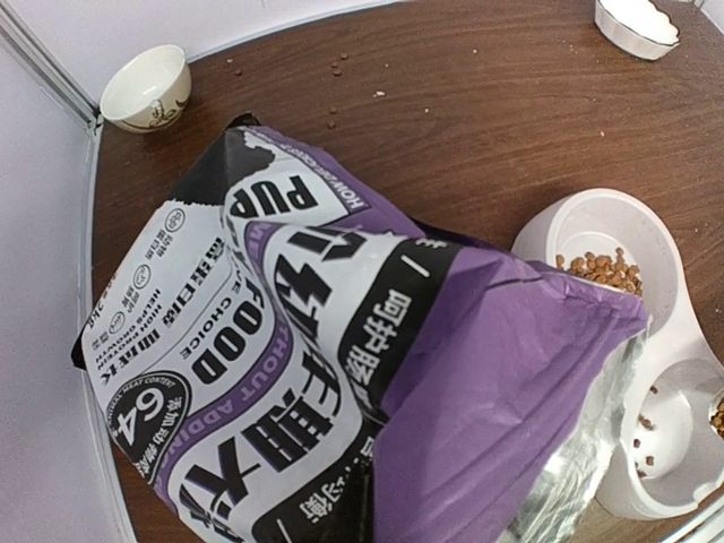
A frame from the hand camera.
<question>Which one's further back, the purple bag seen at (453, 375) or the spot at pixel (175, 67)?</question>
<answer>spot at pixel (175, 67)</answer>
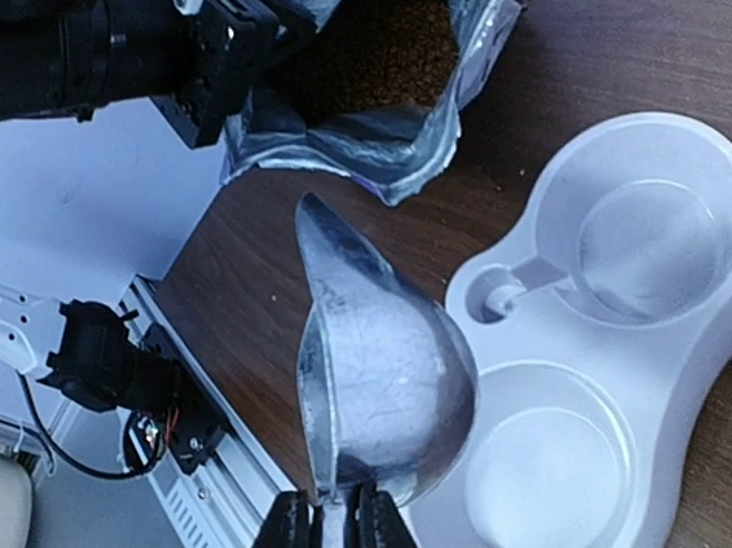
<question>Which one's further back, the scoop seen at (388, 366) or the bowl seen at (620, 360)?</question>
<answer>bowl</answer>
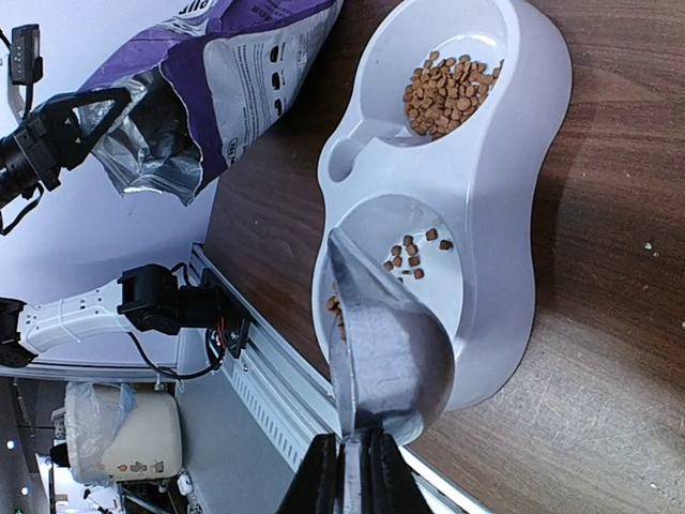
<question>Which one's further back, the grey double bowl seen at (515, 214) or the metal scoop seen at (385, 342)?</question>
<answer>grey double bowl</answer>
